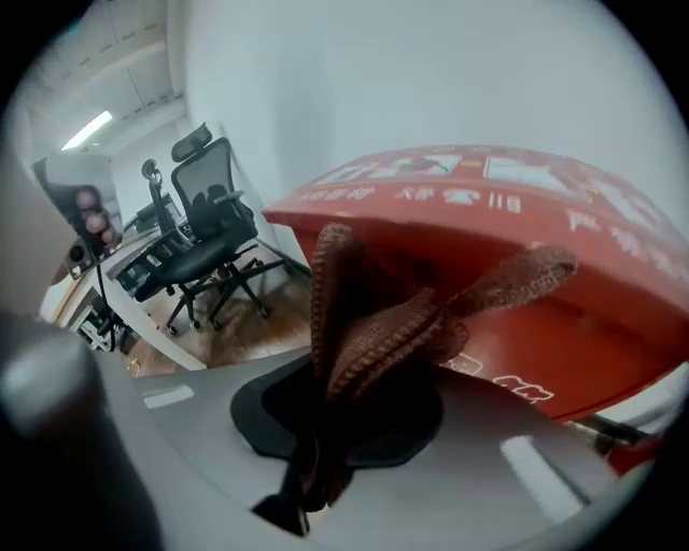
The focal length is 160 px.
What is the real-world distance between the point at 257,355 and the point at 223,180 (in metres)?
0.94

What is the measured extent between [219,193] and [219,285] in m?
0.64

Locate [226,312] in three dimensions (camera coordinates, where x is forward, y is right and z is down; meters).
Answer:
(0.865, -0.734, 0.252)

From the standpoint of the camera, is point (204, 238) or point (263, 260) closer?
point (204, 238)

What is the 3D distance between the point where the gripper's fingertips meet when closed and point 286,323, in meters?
0.69

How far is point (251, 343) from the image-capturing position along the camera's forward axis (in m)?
0.66

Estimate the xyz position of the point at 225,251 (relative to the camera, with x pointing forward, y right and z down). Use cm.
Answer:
(57.3, -48.5, -8.5)

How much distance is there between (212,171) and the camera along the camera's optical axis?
688mm

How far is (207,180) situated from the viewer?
69.8 cm

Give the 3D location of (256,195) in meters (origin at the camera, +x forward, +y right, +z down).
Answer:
(0.772, -0.478, -0.417)

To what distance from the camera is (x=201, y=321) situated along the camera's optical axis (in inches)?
33.69

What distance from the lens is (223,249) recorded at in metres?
0.57

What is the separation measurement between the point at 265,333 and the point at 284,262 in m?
0.47

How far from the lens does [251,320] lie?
776 mm

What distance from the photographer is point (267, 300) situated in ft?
2.83

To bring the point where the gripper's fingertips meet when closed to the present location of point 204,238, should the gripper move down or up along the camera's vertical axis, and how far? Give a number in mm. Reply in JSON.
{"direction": "up", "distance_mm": 260}

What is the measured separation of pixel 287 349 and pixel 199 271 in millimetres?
505

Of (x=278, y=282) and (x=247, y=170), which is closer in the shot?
(x=247, y=170)

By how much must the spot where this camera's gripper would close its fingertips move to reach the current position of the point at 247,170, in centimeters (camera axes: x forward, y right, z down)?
(56.9, -49.1, -57.1)

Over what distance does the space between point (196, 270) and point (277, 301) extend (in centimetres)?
42.5

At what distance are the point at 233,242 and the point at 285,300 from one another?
0.39 m

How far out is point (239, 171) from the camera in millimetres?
751

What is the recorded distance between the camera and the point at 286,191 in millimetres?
539
